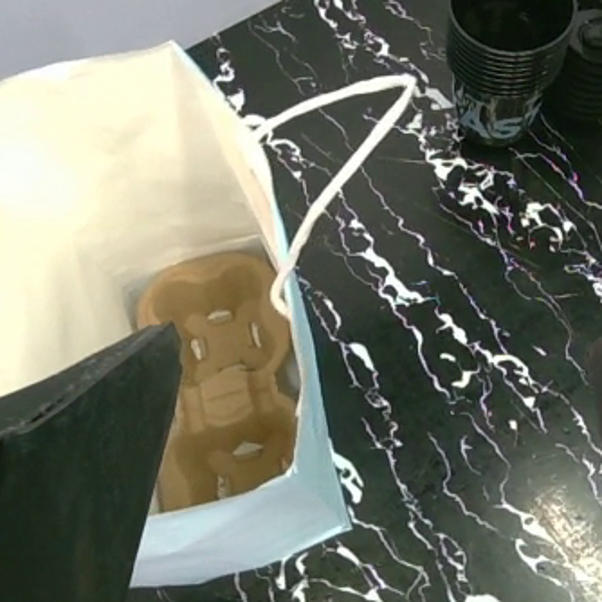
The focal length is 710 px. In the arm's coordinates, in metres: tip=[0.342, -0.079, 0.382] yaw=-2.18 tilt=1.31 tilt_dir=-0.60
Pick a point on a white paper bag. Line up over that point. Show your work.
White paper bag: at (87, 175)
Going straight down, the gripper lands at: (409, 520)
Offset right in the image ≈ -0.176 m
Offset up in the image ≈ 0.159 m
Image right, in the arm's axes = (cos(yaw), sin(yaw)) = (cos(-2.18), sin(-2.18)) = (-0.572, -0.820)
Image up, in the arm's axes = (-sin(yaw), cos(yaw)) = (0.820, -0.572)
Move = offset right * image right + offset up * image up = -0.176 * (-0.572, -0.820) + 0.159 * (0.820, -0.572) = (0.231, 0.053) m
Target = tip + move = (0.342, -0.079) + (0.231, 0.053) = (0.573, -0.026) m
Distance to move = sqrt(0.231^2 + 0.053^2) = 0.237 m
Lined up to begin with (within 0.02 m)? 0.237 >= 0.02, so no
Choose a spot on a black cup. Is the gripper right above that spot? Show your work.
Black cup: at (510, 8)
Going straight down, the gripper lands at: (409, 520)
Offset right in the image ≈ 0.077 m
Offset up in the image ≈ 0.355 m
Image right, in the arm's axes = (cos(yaw), sin(yaw)) = (cos(-2.18), sin(-2.18)) = (-0.572, -0.820)
Image up, in the arm's axes = (-sin(yaw), cos(yaw)) = (0.820, -0.572)
Move = offset right * image right + offset up * image up = 0.077 * (-0.572, -0.820) + 0.355 * (0.820, -0.572) = (0.247, -0.266) m
Target = tip + move = (0.342, -0.079) + (0.247, -0.266) = (0.589, -0.345) m
Distance to move = sqrt(0.247^2 + (-0.266)^2) = 0.363 m
Lined up (within 0.02 m)? 0.363 >= 0.02, so no
